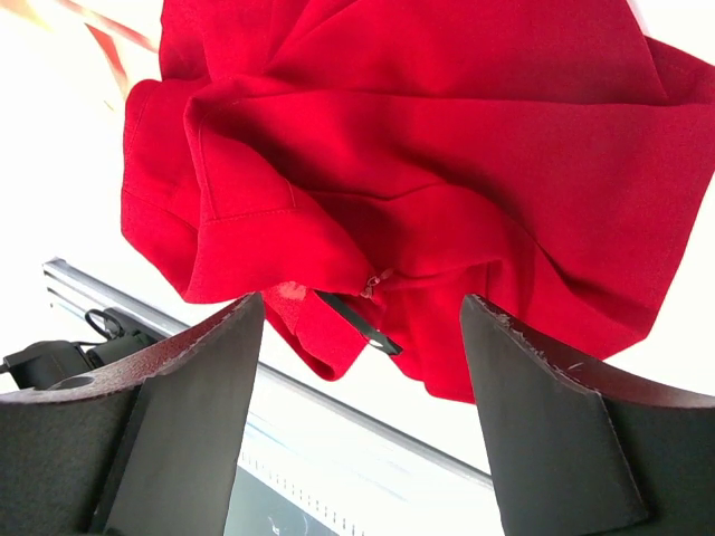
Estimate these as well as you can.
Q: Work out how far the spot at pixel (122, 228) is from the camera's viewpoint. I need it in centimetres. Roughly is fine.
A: 34 cm
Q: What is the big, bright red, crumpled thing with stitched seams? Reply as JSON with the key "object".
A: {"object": "piece of clothing"}
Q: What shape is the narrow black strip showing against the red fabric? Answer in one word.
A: Rectangular
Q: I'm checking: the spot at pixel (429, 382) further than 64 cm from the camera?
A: no
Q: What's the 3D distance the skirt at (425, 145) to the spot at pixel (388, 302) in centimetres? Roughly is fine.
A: 11 cm
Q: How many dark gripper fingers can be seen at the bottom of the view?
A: Two fingers
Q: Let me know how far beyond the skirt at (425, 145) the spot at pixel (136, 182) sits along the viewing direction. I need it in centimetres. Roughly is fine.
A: 9 cm
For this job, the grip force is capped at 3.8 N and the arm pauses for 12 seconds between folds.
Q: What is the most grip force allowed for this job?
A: The grip force is capped at 3.8 N.
